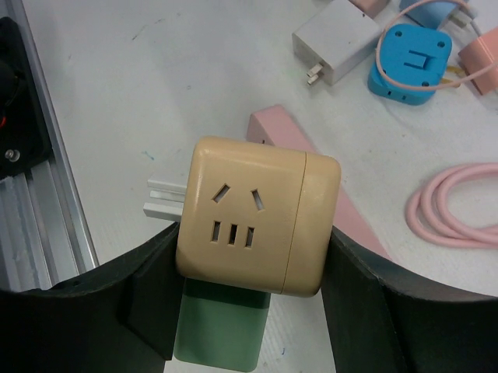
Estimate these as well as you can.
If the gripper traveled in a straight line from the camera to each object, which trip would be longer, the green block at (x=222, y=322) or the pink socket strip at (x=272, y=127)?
the pink socket strip

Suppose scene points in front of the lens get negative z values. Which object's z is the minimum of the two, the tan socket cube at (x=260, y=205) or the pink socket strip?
the pink socket strip

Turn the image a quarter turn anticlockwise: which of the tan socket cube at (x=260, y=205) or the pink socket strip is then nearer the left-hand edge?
the pink socket strip

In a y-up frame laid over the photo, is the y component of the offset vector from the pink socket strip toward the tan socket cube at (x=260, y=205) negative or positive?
negative

